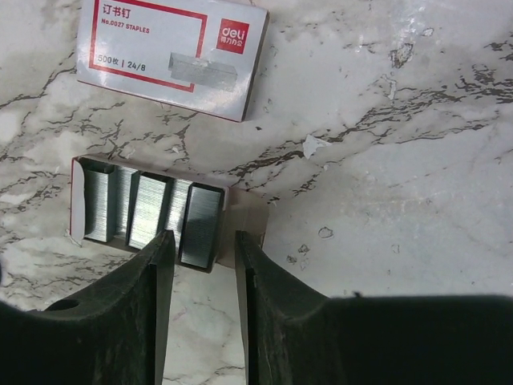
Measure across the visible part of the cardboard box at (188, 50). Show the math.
Real size ≈ 6.8 cm
Endpoints: (79, 24), (256, 66)
Size in the image = √((256 − 79)² + (66 − 24)²) = 182 px
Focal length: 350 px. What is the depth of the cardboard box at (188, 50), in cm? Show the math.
Depth = focal length × real size ÷ size in the image = 350 × 6.8 ÷ 182 = 13.1 cm
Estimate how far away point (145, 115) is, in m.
0.148
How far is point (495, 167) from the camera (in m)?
0.125
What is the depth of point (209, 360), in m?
0.181
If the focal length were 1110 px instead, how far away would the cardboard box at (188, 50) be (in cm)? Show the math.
Depth = focal length × real size ÷ size in the image = 1110 × 6.8 ÷ 182 = 41.5 cm
